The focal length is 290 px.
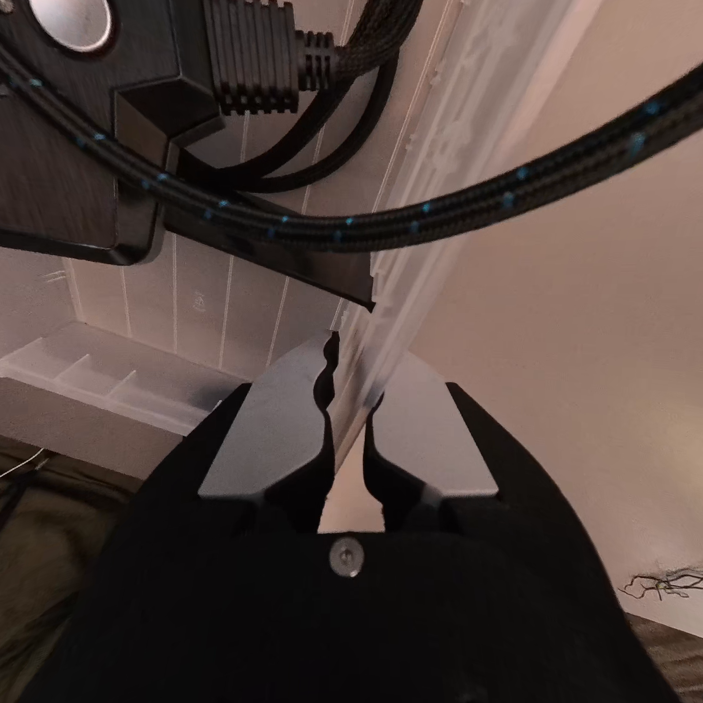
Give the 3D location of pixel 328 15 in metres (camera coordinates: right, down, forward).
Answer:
(-0.009, -0.129, 0.113)

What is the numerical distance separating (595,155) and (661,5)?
0.424ft

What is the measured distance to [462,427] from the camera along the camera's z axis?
7.9 cm

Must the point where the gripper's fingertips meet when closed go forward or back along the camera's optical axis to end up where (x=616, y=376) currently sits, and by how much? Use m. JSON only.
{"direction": "forward", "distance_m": 0.040}

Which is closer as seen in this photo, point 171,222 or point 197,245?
point 171,222

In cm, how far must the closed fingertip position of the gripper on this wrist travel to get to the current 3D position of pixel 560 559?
10.9

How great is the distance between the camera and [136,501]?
0.205ft

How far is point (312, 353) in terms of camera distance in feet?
0.362

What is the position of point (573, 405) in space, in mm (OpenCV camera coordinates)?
(152, 37, 202)

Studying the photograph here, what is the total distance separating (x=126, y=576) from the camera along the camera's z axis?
5.1cm

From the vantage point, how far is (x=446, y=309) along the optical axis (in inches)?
6.91

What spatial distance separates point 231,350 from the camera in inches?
8.36

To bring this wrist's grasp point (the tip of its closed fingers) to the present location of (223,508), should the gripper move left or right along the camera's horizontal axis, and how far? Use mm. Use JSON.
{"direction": "left", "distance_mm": 25}

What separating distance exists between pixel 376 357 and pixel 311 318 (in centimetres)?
10.5

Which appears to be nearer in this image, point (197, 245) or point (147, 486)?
point (147, 486)

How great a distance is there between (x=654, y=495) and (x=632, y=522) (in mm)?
45

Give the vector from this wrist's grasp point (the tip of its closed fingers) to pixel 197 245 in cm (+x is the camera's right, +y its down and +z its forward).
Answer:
(-8.9, -5.4, 2.7)

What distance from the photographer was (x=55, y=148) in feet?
0.217

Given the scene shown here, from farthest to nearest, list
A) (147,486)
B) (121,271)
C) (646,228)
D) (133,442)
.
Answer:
(133,442) > (121,271) > (646,228) > (147,486)

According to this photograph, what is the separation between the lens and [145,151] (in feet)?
0.254

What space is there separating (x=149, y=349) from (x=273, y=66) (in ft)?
0.687

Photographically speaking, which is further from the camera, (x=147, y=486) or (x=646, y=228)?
(x=646, y=228)

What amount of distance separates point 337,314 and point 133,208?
0.116 metres

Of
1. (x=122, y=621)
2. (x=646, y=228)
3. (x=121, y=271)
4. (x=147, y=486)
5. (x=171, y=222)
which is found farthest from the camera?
(x=121, y=271)

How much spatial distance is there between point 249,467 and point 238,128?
14.9cm

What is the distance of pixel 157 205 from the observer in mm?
82

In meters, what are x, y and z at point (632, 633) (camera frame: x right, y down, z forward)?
(0.044, 0.044, 0.046)
